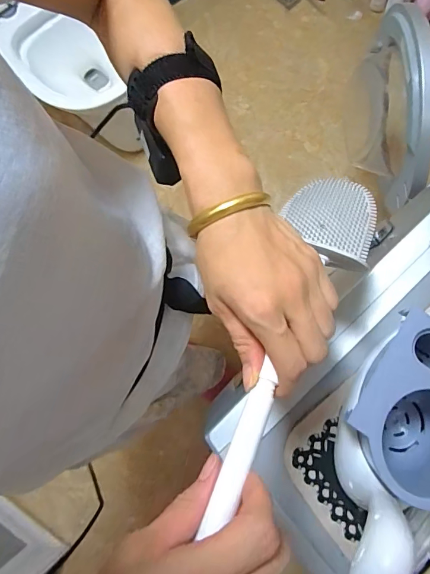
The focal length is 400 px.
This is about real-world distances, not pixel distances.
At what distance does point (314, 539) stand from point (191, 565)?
251 mm

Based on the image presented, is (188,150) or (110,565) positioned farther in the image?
(188,150)

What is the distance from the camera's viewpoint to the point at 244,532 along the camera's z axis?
21.1cm

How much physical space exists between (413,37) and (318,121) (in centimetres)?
80.0

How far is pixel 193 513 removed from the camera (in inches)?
9.81

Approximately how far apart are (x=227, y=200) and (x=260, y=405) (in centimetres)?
13.3

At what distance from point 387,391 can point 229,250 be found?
17.0 cm

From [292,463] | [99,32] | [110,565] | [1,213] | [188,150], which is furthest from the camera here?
[292,463]

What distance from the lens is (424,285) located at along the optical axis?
0.401m

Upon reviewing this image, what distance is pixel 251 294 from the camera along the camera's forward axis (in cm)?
24.6

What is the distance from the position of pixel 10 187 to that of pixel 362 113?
1.426 metres

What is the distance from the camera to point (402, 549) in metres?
0.256

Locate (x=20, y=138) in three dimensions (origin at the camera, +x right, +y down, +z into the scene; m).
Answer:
(-0.084, -0.070, 0.191)

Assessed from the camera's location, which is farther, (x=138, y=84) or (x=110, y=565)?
(x=138, y=84)

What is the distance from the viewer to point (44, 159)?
0.204m

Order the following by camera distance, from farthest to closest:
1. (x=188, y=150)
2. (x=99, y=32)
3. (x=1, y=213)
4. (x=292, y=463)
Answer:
(x=292, y=463) → (x=99, y=32) → (x=188, y=150) → (x=1, y=213)

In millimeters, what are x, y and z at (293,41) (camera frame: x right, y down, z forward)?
(321, -996, 1430)

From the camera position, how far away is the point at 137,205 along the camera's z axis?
379 millimetres

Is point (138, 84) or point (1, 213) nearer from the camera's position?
point (1, 213)

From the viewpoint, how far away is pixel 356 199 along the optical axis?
0.307 m

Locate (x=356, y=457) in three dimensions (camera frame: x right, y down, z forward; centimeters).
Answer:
(12.4, 13.9, 34.3)

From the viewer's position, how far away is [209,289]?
26.9 centimetres

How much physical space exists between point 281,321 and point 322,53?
5.083 feet
